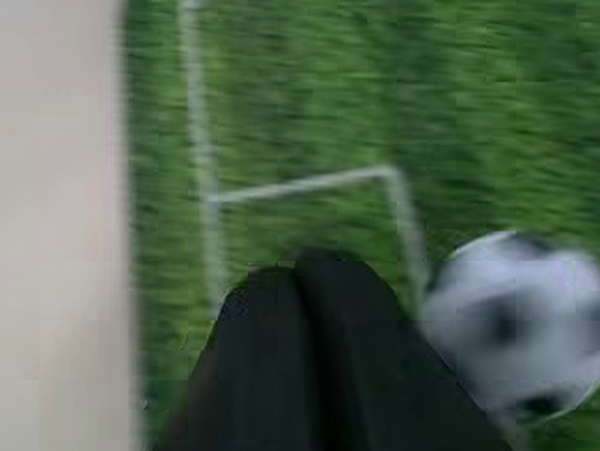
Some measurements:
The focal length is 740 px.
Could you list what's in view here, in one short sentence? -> There is a black-and-white soccer ball, a green grass-like surface with white lines, a pale surface along the left edge, and the dark gripper at the bottom.
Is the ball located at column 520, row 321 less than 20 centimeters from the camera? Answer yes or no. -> yes
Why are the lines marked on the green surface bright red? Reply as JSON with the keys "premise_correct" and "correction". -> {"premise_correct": false, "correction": "The lines on the green surface are white, not red."}
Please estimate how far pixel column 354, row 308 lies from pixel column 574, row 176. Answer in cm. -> approx. 5.9 centimeters
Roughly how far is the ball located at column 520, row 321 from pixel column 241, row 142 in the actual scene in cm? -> approx. 5.9 centimeters
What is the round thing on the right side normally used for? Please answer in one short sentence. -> It is a soccer ball, normally used for kicking around in a game of soccer.
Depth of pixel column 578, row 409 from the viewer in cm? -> approx. 9.9 centimeters
